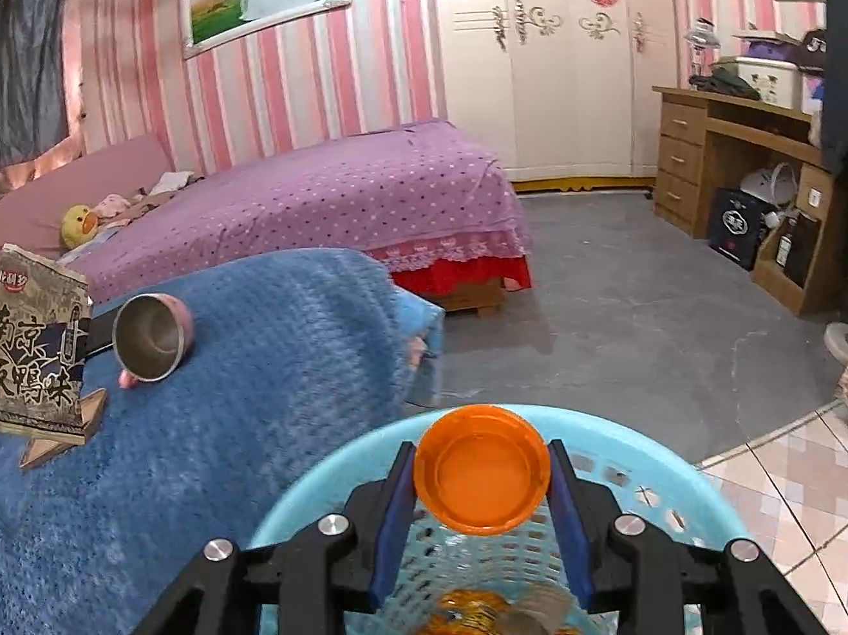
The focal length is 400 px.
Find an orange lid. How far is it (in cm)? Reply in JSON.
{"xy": [479, 463], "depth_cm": 11.4}
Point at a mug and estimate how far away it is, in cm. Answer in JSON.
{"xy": [154, 332], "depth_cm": 29.9}
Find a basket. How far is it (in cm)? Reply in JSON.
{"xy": [651, 483], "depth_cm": 19.6}
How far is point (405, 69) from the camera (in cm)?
225.0
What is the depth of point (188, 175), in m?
2.141
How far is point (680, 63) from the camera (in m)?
1.896
